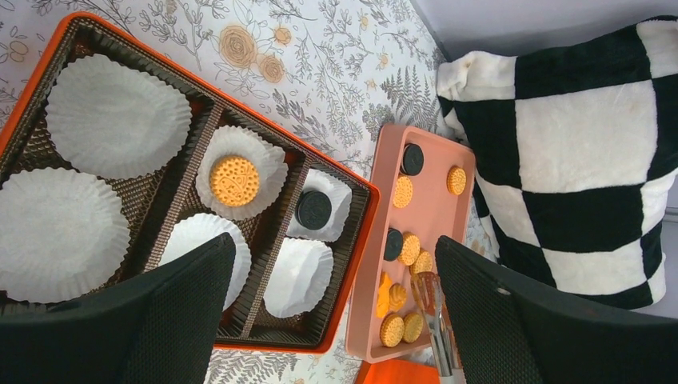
<question>Still short of the orange cookie at (233, 178) after the jaws advance 60 mm straight ahead? Return a boolean.</question>
<answer>true</answer>
<question>Lateral shift needed to align the end effector with the orange cookie at (233, 178), in millimetres? No need to be exact.</question>
<answer>left: 100 mm</answer>
